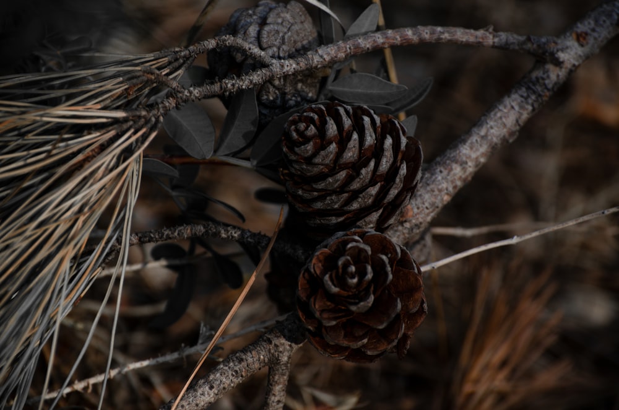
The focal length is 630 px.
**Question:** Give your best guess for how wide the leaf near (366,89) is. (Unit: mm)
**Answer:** Roughly 10mm

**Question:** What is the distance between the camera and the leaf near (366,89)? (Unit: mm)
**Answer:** Roughly 221mm

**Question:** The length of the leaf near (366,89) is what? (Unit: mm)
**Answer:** Roughly 27mm

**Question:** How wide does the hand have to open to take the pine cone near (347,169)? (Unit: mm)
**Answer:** Roughly 44mm

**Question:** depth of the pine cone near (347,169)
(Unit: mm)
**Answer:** Roughly 197mm

